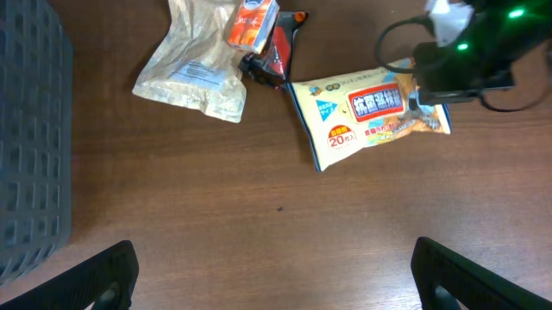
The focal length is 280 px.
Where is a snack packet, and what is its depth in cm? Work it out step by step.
Pixel: (360, 110)
Endpoints: (360, 71), (381, 143)
Size in pixels = √((381 - 360)² + (143 - 71)²) = 75 px
True size ≈ 10.8 cm
Distance from the camera = focal length · true size / size in pixels = 280 · 10.8 / 75 = 40.3 cm
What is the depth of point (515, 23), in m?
0.229
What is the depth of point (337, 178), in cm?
41.3
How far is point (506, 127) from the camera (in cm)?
44.7
